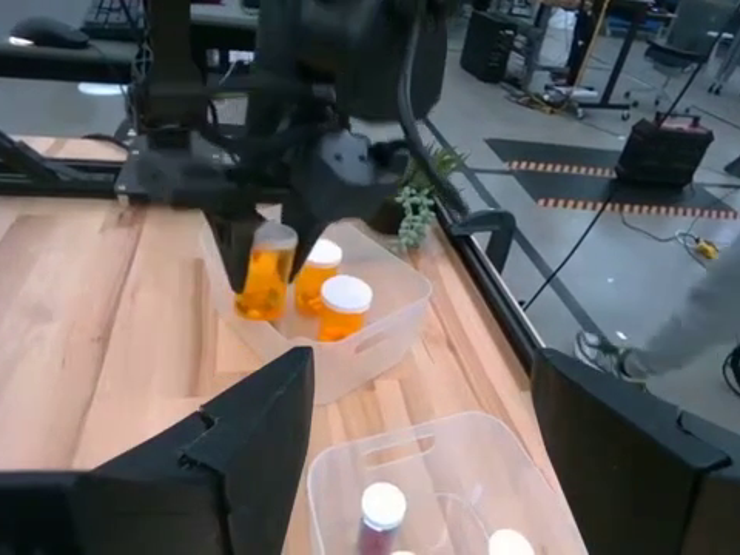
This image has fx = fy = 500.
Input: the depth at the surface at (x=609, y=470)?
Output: Roughly 0.08 metres from the viewpoint.
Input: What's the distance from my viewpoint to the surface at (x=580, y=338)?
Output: Estimated at 1.89 metres.
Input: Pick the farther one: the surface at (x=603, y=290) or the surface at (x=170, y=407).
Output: Probably the surface at (x=603, y=290).
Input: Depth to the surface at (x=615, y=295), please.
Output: It's about 2.17 metres away.
